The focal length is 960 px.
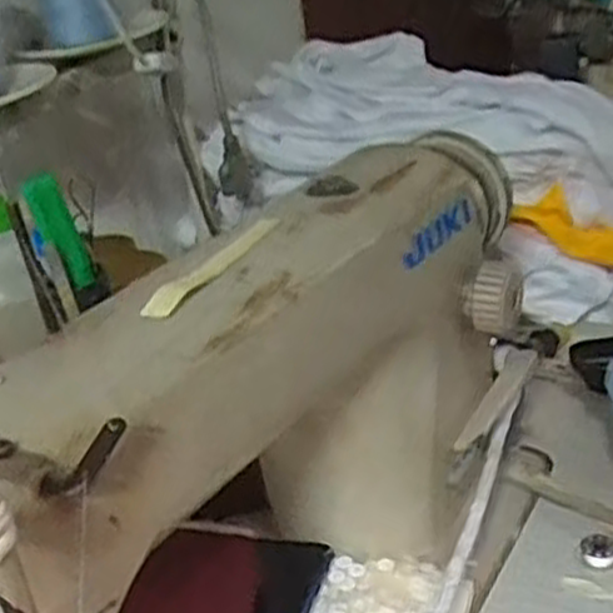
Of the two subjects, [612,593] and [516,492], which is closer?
[612,593]

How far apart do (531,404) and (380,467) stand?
21.6 centimetres

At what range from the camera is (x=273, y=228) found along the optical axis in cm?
45.9

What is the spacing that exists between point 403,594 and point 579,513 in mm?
135

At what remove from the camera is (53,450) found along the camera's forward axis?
306mm

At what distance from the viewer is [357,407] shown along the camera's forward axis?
50.8 cm

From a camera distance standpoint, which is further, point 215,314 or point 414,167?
point 414,167

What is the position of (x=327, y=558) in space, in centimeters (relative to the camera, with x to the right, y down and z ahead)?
(1.2, 14.7, 56.1)

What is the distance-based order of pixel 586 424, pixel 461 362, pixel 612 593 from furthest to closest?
pixel 586 424, pixel 461 362, pixel 612 593

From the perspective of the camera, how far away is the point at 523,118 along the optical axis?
82.1 cm

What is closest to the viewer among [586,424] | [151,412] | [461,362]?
[151,412]

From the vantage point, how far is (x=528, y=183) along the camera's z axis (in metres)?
0.837

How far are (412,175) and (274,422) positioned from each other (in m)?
0.205

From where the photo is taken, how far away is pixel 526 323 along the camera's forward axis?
0.856 meters

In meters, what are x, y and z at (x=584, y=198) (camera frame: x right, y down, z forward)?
(0.244, -0.095, 0.843)

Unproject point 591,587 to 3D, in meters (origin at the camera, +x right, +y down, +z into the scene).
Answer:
(0.156, 0.154, 0.527)

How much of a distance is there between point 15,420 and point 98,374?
0.037 meters

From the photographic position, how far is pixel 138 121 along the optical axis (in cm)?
89.8

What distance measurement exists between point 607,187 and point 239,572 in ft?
1.652

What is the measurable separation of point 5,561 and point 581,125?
2.204 ft

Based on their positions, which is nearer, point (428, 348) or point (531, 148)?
point (428, 348)

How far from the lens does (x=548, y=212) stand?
2.692ft

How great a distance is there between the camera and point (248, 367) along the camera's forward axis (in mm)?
387
